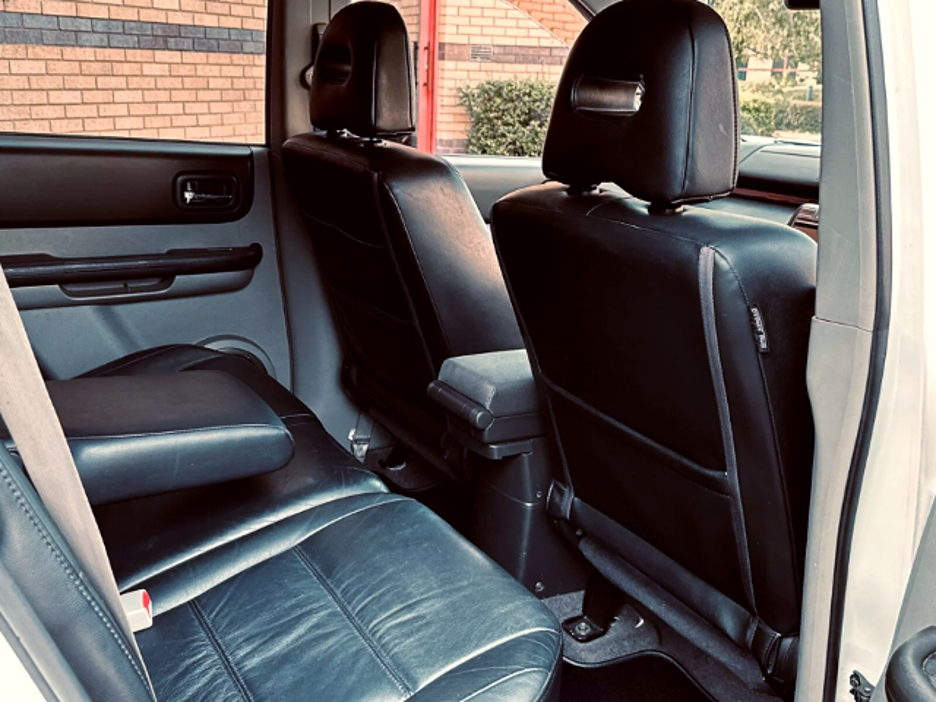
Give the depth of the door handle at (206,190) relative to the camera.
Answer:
roughly 249.7 centimeters
